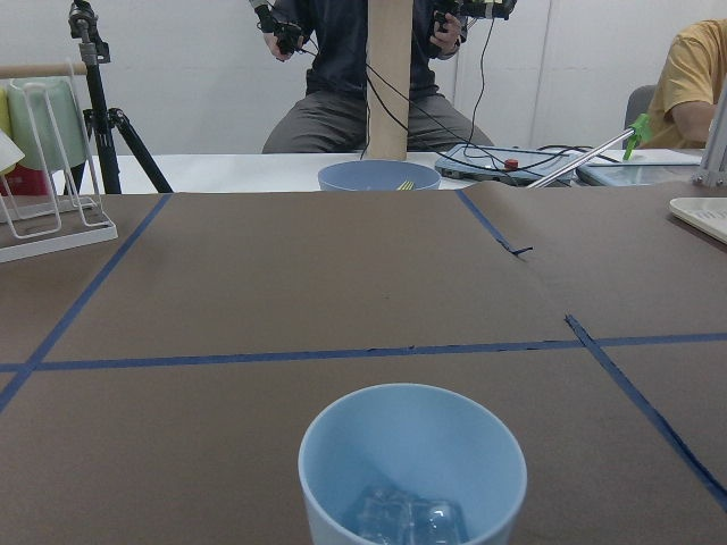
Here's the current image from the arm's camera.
Which is the more faraway one, the spot at (631, 183) or the spot at (84, 403)?
The spot at (631, 183), I'd say.
Could you estimate how far the spot at (41, 143) is from the camera? A rough figure will do.
It's 0.54 metres away.
From this vantage point, how far off is the spot at (397, 288)? A rough figure will do.
Roughly 0.47 metres.
